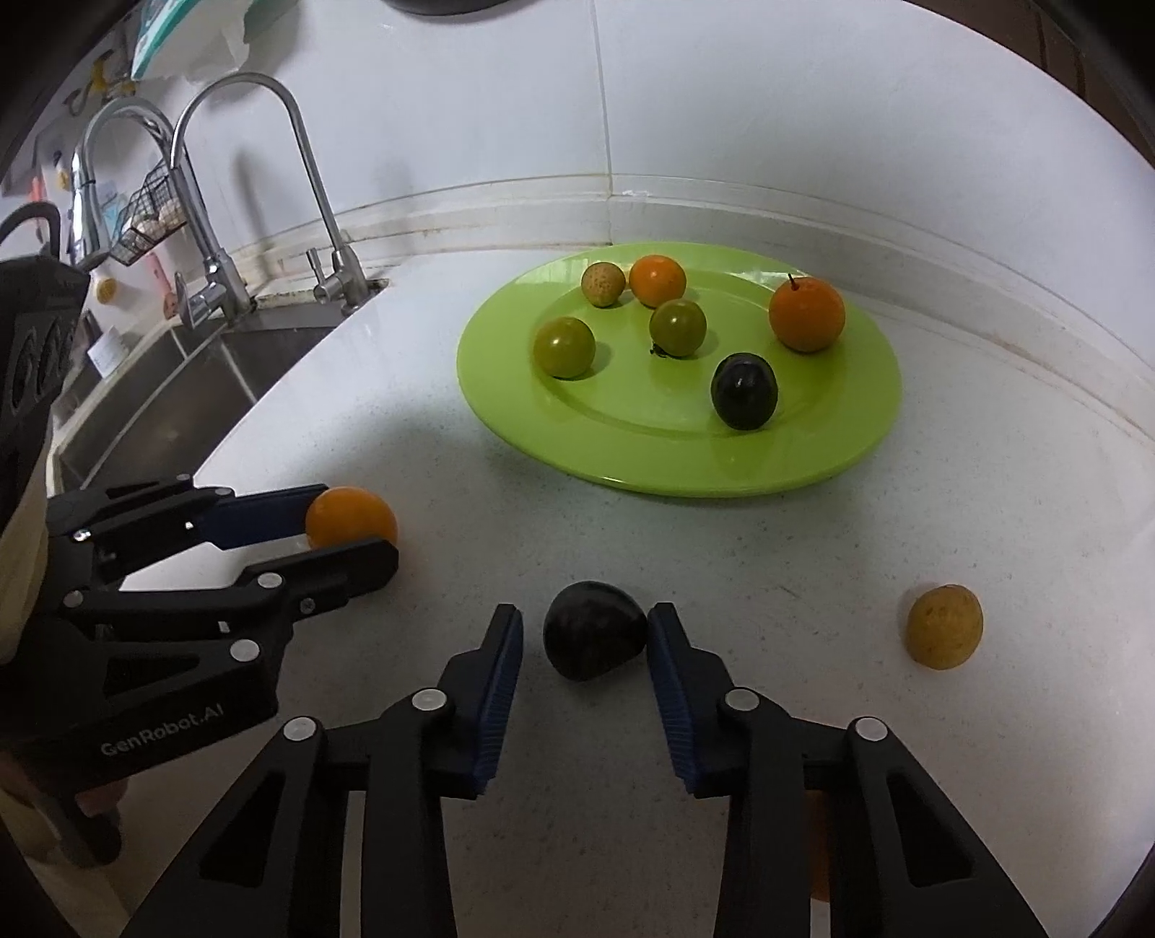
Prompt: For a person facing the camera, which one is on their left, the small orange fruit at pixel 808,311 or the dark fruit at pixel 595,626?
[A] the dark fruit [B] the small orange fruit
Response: B

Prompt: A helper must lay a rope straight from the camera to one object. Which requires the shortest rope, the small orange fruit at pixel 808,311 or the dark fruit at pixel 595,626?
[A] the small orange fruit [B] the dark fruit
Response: B

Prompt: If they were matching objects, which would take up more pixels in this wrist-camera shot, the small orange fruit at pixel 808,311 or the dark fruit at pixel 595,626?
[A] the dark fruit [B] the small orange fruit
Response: A

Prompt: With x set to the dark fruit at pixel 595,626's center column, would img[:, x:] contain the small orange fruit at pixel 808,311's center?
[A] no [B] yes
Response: B

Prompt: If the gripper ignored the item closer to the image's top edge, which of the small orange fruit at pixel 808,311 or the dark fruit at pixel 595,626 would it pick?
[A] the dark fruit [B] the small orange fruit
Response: A

